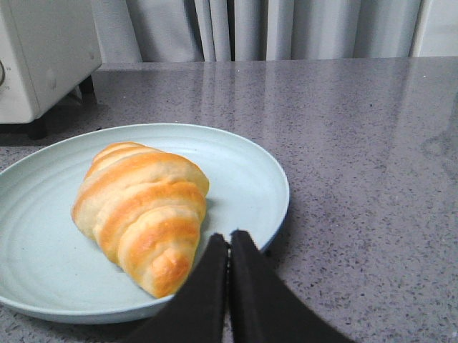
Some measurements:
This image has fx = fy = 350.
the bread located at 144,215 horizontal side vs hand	Left
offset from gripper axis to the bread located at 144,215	Left 5 cm / down 2 cm
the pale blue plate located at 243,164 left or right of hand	Right
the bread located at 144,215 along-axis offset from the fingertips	7 cm
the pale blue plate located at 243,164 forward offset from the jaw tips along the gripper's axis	16 cm
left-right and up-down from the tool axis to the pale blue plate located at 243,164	Right 1 cm / down 3 cm
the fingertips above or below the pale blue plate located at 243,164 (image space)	Below
